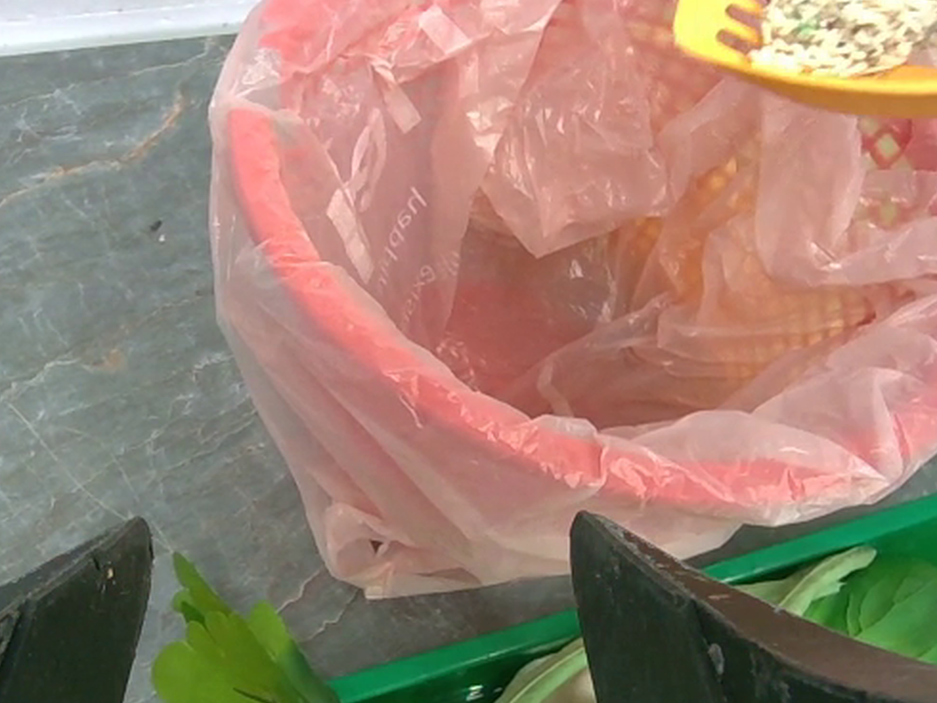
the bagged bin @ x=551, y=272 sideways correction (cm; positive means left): -9.0
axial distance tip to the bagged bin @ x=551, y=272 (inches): 8.3
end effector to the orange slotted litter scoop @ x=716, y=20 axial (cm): 16.0
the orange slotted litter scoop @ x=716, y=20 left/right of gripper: right
